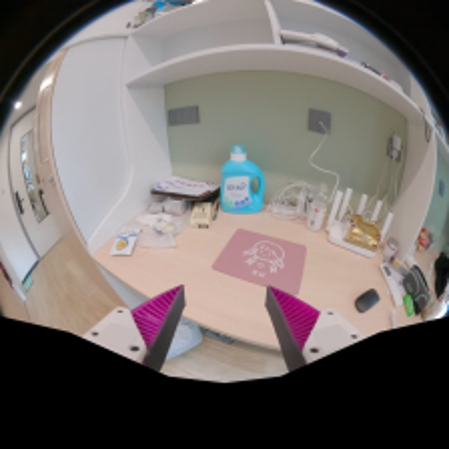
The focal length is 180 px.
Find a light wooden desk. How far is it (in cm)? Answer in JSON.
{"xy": [211, 281], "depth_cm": 46.5}
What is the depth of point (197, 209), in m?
0.711
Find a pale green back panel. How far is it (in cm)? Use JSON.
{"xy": [281, 131], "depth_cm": 59.6}
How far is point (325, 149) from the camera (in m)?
0.559
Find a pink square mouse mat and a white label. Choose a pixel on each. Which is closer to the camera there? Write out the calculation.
Pink square mouse mat: at (261, 253), depth ≈ 54.7 cm
White label: at (241, 183), depth ≈ 65.9 cm
Compare the depths: 54.7 < 65.9
Answer: pink square mouse mat
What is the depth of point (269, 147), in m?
0.654
